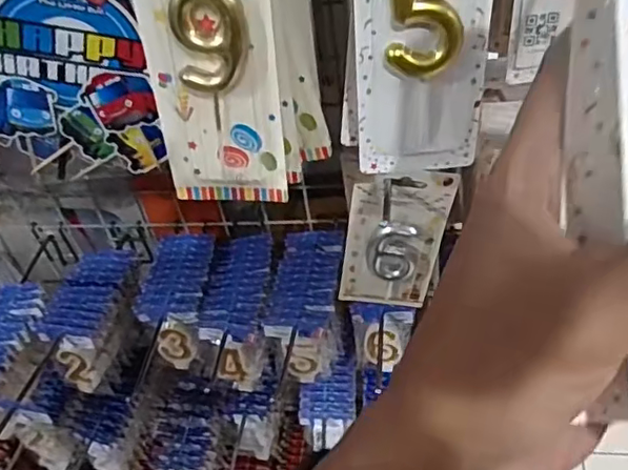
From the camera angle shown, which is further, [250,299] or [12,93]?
[250,299]

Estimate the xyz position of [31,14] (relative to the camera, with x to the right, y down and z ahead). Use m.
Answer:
(-0.169, -0.132, 0.377)

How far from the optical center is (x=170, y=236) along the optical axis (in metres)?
0.711

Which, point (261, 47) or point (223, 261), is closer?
point (261, 47)

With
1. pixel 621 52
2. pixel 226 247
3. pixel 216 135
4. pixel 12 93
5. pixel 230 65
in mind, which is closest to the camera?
pixel 621 52

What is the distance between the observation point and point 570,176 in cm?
17.0

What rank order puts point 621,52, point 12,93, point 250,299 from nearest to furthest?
point 621,52
point 12,93
point 250,299

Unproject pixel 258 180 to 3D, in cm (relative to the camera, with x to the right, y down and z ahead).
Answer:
(-3.4, -3.3, 37.5)

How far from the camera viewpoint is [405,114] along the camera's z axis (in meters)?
0.343

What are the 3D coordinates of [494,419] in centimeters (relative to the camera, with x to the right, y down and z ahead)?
(4.4, 4.5, 14.7)

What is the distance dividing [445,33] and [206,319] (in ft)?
1.314

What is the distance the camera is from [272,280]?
2.114 ft

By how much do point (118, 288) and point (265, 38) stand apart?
42.7 centimetres

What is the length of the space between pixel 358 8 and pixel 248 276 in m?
0.401

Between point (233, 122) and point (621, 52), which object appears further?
point (233, 122)

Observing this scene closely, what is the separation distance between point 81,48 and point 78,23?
0.016 metres

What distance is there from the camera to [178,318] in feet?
2.051

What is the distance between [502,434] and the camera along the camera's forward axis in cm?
15.1

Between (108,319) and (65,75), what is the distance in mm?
324

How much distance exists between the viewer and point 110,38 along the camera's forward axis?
1.283 ft

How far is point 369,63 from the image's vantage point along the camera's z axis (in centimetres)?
32.2

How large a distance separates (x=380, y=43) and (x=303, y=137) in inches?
3.67

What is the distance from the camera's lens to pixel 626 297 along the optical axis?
128 mm
